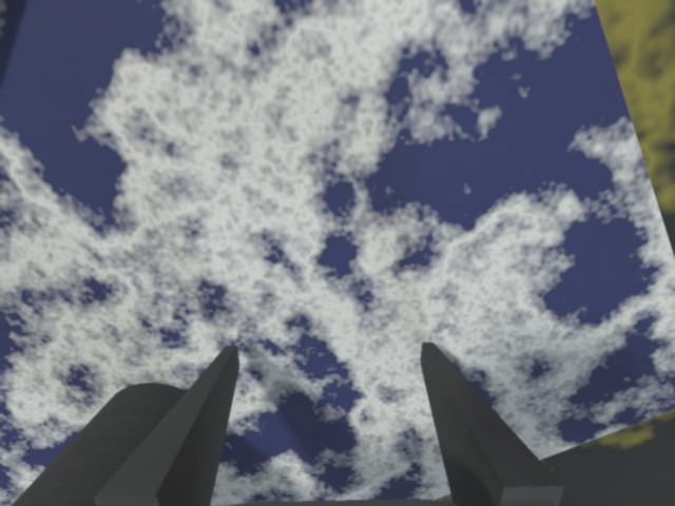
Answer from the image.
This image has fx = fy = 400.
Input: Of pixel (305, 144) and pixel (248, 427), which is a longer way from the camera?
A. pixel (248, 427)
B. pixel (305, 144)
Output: A.
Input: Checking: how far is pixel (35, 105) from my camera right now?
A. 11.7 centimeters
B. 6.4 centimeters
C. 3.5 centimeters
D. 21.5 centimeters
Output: A.
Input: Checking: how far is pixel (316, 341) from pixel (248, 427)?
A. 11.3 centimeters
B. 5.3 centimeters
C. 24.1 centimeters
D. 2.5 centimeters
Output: B.
